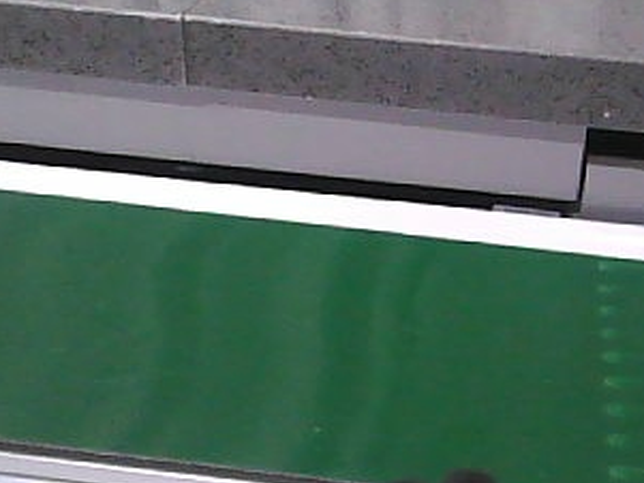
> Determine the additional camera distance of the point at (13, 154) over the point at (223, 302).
27.5 cm.
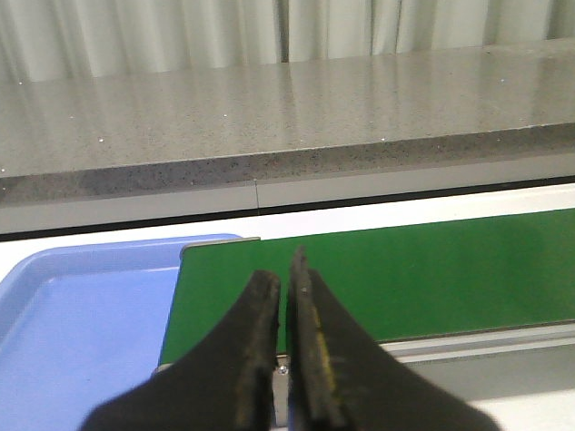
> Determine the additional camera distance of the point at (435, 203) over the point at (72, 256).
10.6 cm.
